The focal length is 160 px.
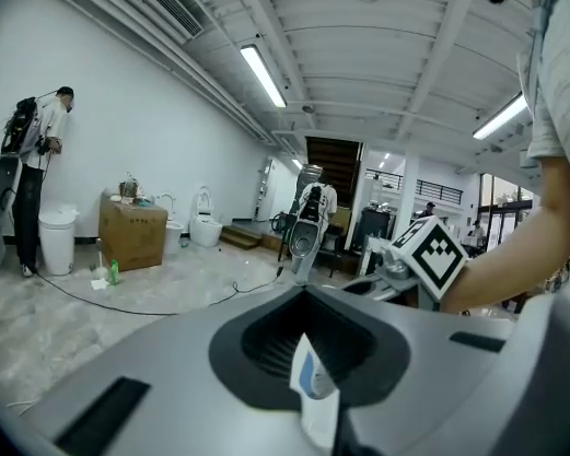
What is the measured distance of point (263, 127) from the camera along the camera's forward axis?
3371 mm

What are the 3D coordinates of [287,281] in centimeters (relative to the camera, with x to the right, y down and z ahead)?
(2.4, 72.7, 221.7)

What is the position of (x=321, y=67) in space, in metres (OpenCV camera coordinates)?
(0.432, -2.097, 1.536)

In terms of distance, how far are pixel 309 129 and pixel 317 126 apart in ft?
0.831

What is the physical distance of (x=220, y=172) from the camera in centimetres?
317.2

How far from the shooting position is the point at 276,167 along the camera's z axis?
5.271 meters

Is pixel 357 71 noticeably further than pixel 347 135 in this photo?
No

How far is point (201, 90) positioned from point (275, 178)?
3.578 m

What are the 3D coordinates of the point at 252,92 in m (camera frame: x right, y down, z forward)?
(-0.651, -2.420, 2.393)

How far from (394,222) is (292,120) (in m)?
3.144

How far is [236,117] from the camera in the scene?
284.8 cm

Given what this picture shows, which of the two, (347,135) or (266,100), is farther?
(347,135)

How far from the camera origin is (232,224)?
3.970 m

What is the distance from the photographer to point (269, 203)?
5.475m

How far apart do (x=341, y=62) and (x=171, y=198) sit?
9.796 feet

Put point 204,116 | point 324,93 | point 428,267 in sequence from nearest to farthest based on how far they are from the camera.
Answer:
point 428,267
point 324,93
point 204,116

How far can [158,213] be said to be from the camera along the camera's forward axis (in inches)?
61.90

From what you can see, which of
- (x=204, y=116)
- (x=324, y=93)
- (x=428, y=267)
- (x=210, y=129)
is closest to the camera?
(x=428, y=267)

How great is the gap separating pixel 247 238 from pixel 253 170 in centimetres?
195.1

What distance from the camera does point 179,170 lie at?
2316 mm

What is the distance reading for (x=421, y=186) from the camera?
22.264ft

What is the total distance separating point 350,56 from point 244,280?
300.8 cm

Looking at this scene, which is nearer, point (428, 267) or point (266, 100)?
point (428, 267)
